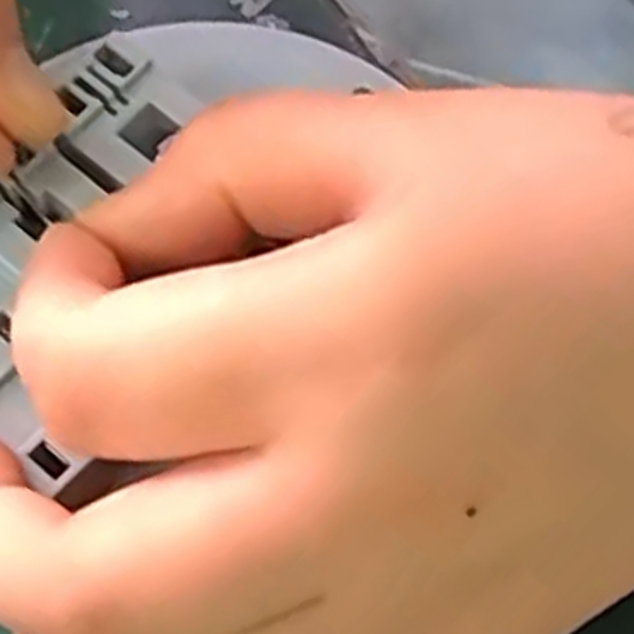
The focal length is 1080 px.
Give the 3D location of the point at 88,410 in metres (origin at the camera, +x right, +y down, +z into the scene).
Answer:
(-0.028, 0.012, 0.131)

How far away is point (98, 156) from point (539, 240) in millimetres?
86

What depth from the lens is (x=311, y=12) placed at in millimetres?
230

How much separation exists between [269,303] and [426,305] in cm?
1.8

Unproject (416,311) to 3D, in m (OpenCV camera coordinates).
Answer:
(0.011, 0.000, 0.126)

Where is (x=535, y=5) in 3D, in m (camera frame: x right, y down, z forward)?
(0.055, -0.078, 0.290)

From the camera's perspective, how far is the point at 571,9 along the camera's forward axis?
0.286m

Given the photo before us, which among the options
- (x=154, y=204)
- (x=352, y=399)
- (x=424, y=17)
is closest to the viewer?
(x=352, y=399)

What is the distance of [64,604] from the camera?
0.408ft

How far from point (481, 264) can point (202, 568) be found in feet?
0.159

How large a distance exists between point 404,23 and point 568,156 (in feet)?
0.582

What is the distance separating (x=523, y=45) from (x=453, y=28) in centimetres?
2.0

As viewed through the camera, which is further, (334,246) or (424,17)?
(424,17)

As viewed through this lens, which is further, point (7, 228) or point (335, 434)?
point (7, 228)

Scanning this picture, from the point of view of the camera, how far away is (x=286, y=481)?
0.125m

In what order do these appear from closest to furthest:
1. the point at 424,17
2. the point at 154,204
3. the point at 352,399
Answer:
1. the point at 352,399
2. the point at 154,204
3. the point at 424,17

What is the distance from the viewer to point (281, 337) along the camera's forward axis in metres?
0.126

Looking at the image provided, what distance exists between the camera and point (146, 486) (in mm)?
132

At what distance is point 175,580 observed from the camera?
0.124 meters

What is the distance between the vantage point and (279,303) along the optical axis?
12.8 centimetres

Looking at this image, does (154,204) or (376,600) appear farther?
(154,204)

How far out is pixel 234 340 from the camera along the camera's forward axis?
126 mm

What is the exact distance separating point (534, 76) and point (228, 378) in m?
0.188
